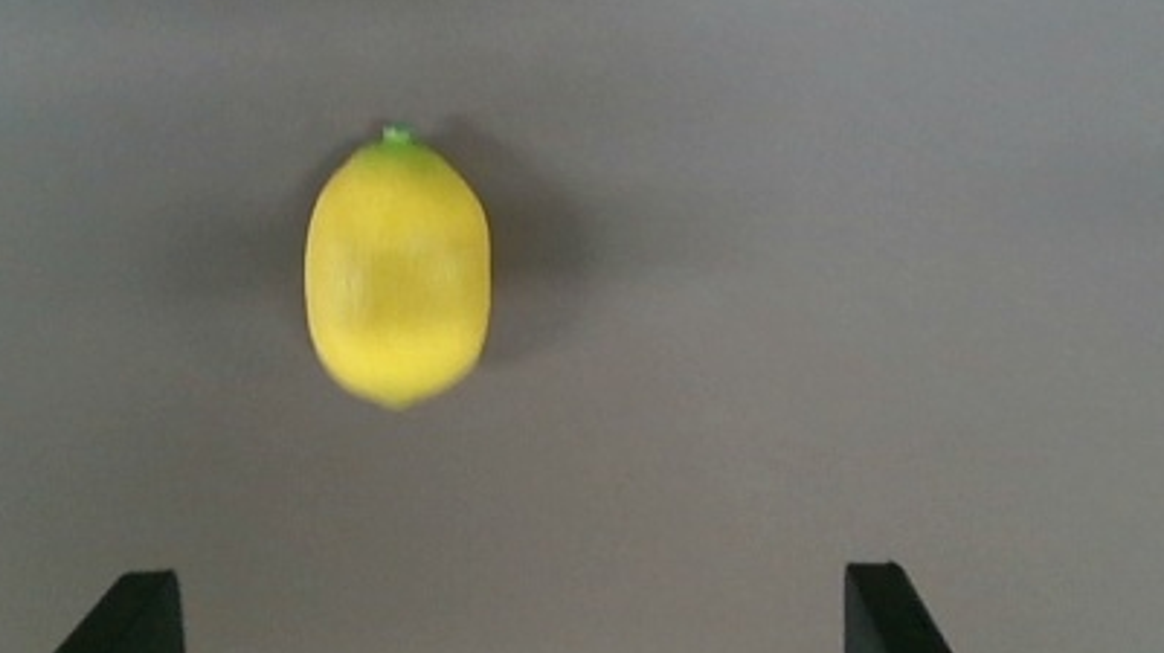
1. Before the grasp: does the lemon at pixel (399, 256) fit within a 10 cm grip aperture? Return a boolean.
true
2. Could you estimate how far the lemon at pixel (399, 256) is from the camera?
I'd estimate 35.6 cm.
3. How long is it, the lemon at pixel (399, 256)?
Best guess, 9.4 cm.
